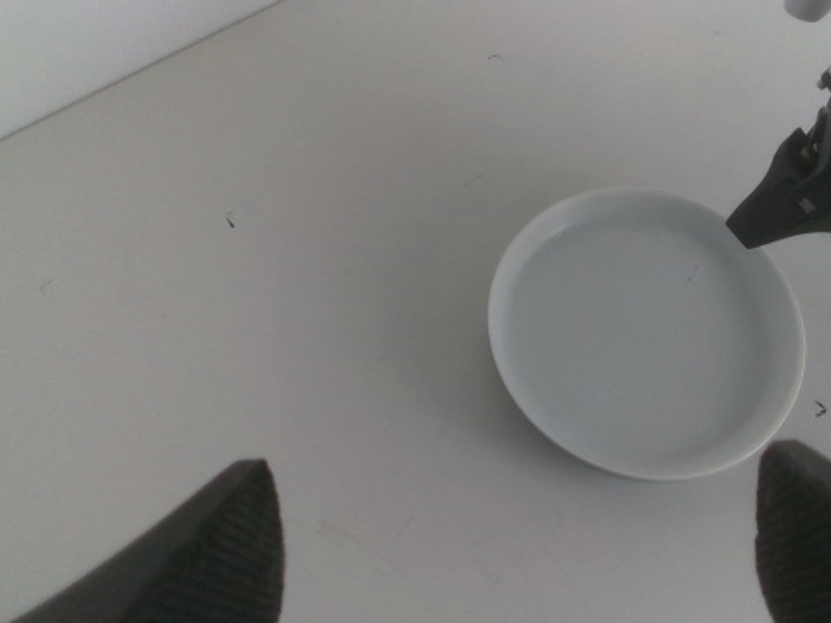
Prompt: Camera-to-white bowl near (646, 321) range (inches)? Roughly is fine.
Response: 19

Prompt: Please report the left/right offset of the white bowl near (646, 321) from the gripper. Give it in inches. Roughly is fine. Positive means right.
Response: 4

